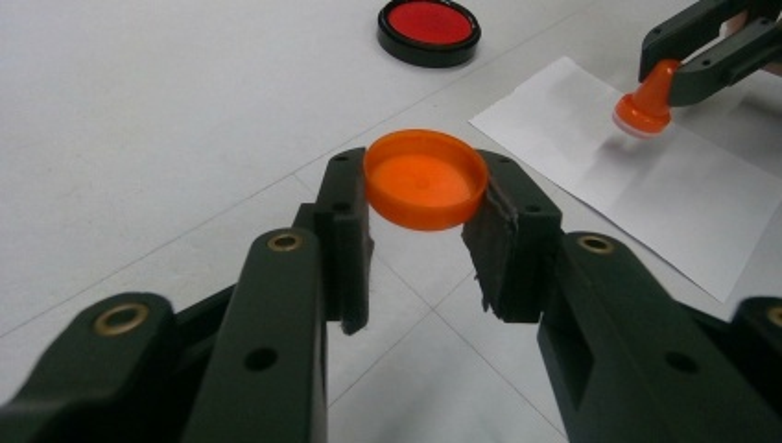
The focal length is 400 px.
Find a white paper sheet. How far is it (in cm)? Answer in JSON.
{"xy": [683, 194], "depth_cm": 21.2}
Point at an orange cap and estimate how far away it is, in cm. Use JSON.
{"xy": [438, 198], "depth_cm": 9.9}
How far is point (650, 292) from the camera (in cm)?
6.6
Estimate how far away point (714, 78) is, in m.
0.174
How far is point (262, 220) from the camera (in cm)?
17.5
